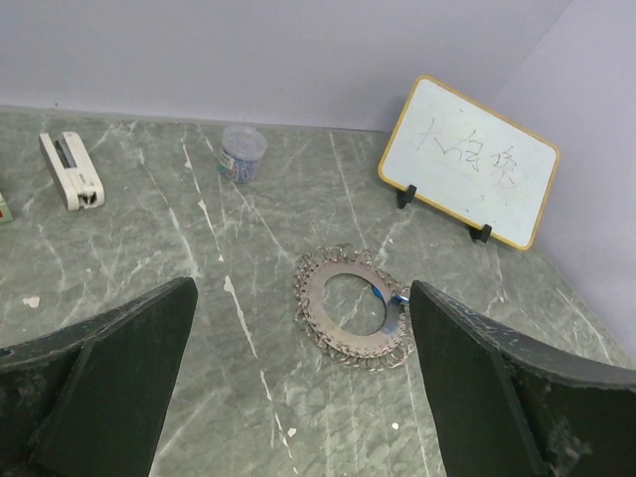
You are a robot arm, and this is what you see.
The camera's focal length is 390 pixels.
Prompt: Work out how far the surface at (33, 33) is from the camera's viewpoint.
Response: The depth is 44.1 centimeters.

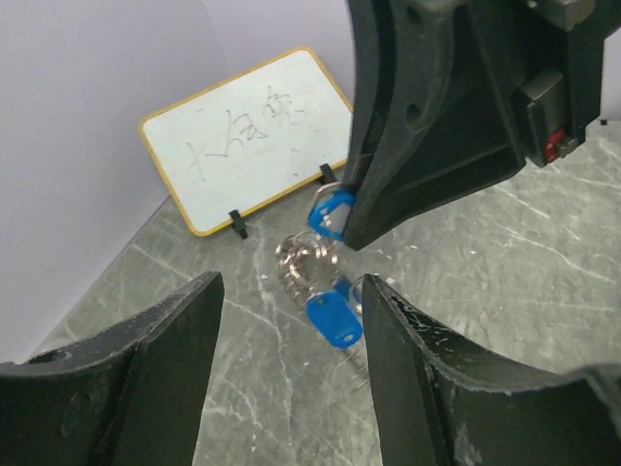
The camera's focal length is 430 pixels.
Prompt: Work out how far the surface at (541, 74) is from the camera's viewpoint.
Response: The depth is 12.7 centimeters.

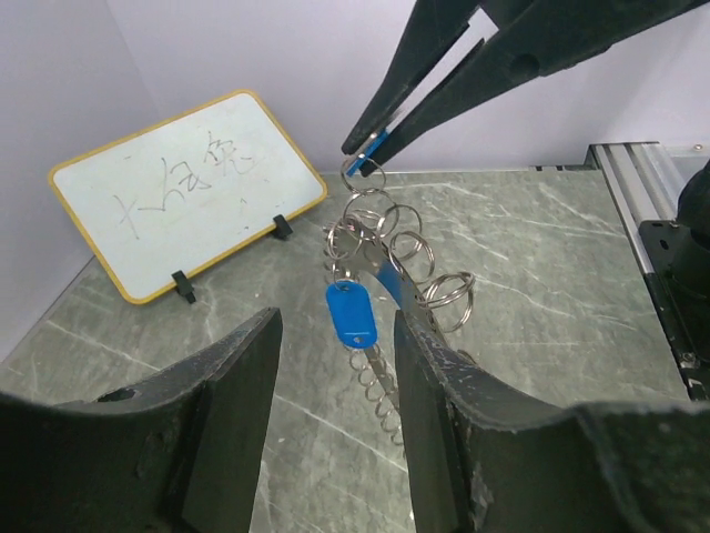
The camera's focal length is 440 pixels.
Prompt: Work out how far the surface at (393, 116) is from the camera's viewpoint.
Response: The depth is 15.6 centimeters.

